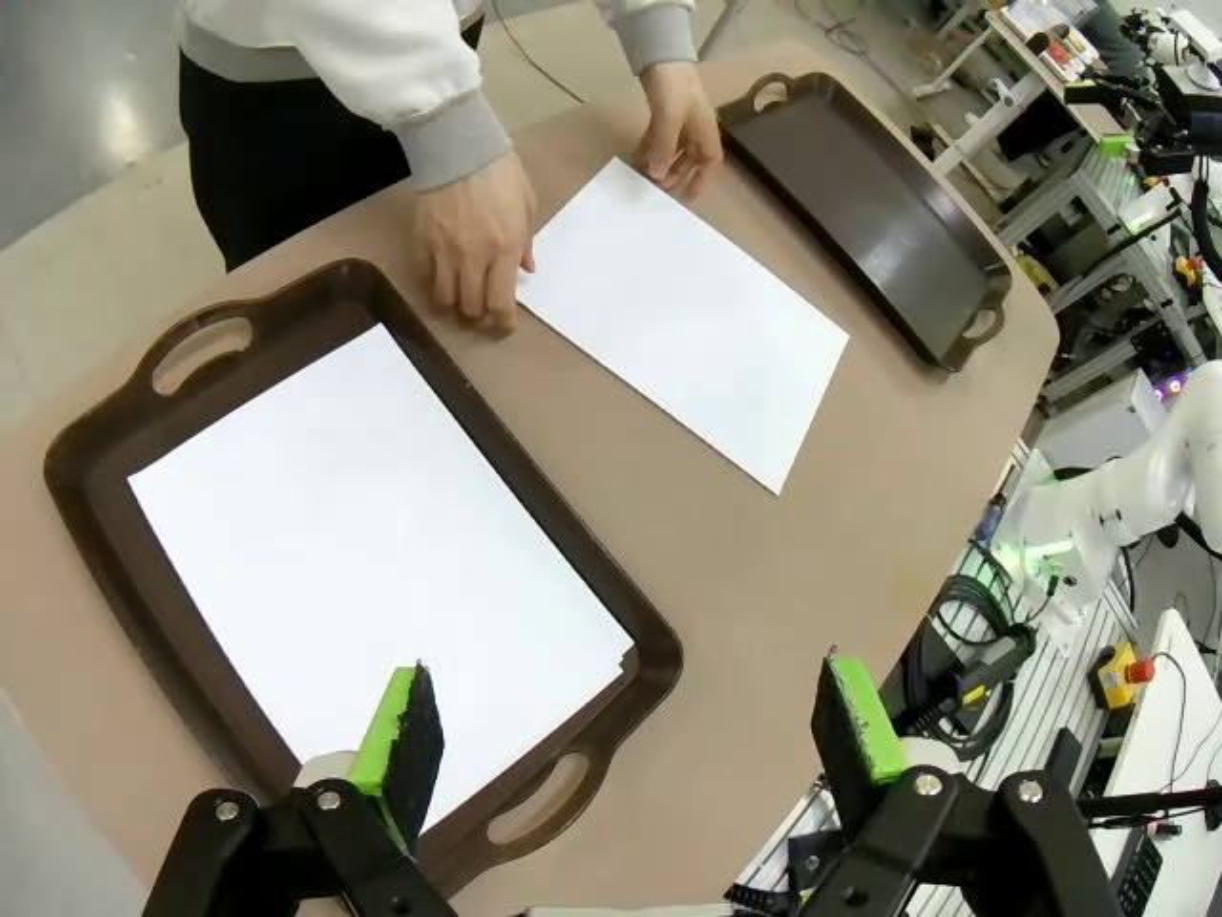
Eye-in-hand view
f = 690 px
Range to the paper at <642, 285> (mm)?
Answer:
593
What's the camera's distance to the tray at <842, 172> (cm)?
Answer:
77.2
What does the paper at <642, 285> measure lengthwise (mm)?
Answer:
297
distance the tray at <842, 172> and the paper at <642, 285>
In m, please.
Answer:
0.381
